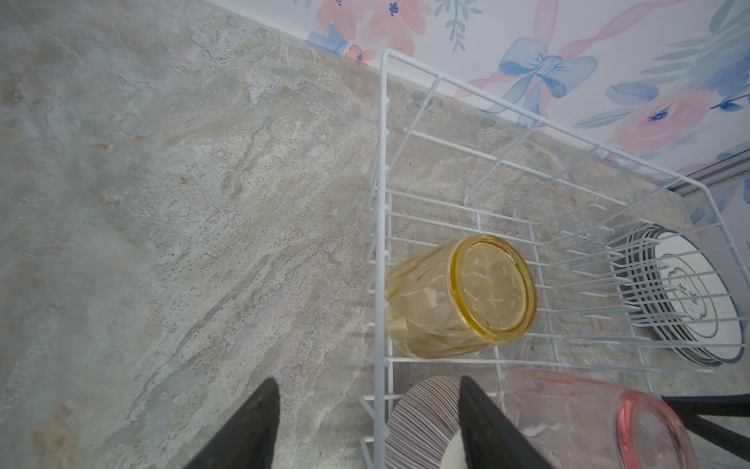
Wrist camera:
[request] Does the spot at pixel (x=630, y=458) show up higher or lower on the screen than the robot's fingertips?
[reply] lower
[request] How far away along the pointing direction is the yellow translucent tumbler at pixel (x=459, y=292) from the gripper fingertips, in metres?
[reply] 0.061
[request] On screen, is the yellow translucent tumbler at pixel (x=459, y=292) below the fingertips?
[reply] no
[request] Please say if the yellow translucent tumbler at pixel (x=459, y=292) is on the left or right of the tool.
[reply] right
